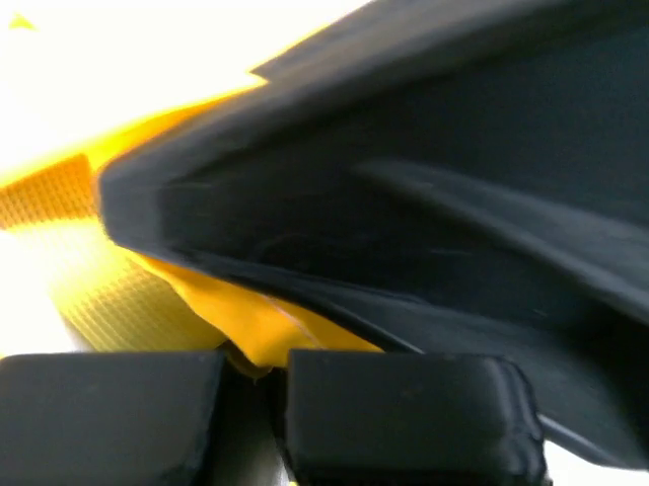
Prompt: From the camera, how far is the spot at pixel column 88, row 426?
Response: around 3.1 cm

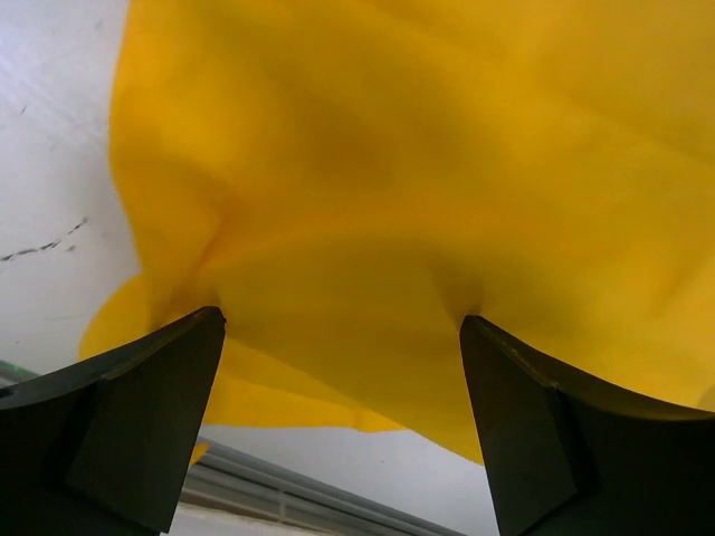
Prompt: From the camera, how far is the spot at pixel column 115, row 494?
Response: around 8.7 cm

